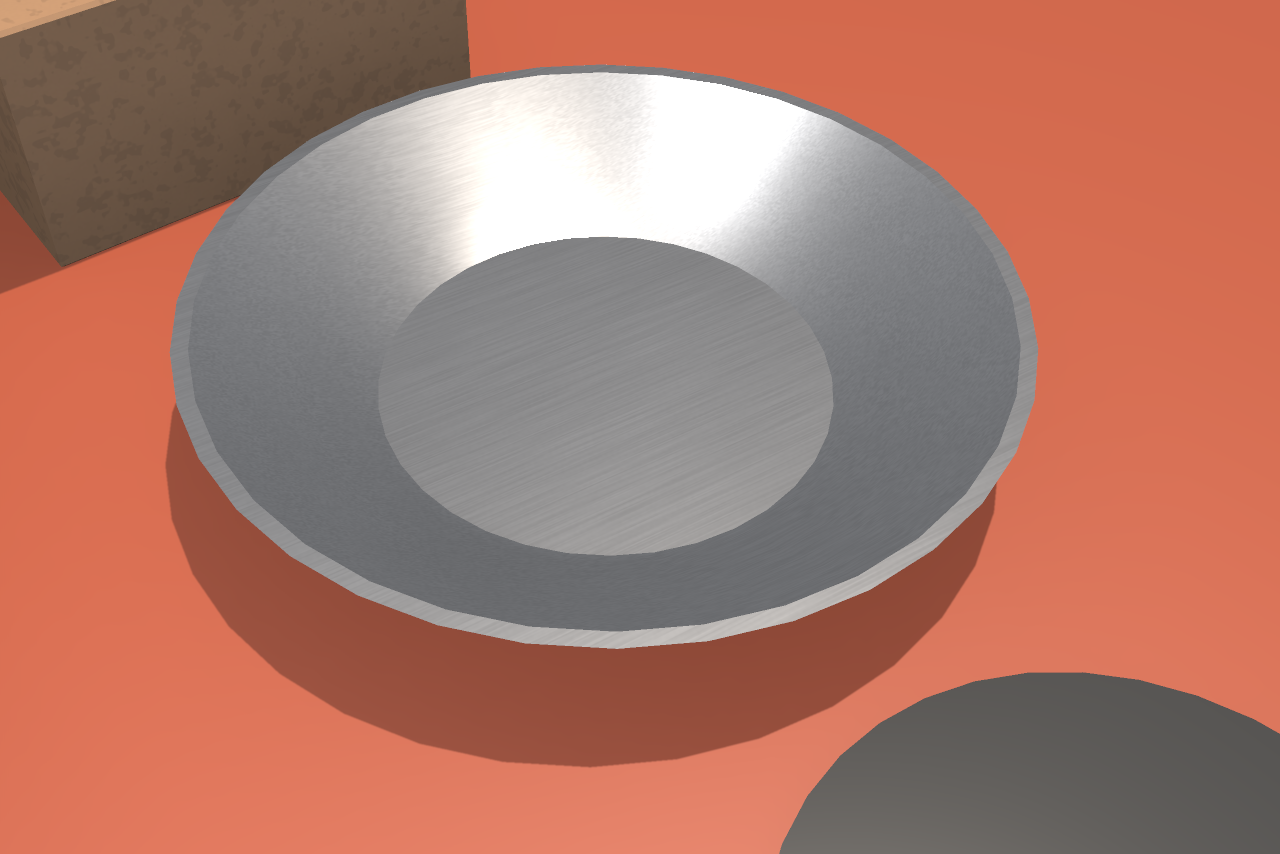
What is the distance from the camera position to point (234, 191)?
12.70 inches

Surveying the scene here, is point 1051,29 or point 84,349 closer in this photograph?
point 84,349

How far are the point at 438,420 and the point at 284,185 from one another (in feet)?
0.19

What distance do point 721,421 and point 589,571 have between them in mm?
45

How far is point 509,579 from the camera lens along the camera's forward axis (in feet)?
0.79

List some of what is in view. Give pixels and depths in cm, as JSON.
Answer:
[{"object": "plate", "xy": [604, 356], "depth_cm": 28.7}]

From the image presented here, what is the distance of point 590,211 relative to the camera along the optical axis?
0.31 metres

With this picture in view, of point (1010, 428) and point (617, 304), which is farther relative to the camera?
point (617, 304)

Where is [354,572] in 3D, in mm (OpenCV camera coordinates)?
(-42, 22, 225)

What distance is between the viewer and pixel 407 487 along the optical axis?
0.26m

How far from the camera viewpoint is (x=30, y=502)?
264 millimetres

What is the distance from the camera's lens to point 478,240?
307mm

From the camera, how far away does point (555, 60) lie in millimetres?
365

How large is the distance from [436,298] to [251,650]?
0.09 metres

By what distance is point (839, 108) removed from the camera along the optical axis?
354 mm

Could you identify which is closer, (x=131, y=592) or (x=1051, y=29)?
(x=131, y=592)

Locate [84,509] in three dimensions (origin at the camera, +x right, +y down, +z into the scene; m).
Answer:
(-0.096, 0.014, 0.263)

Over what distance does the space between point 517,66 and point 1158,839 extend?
9.03 inches
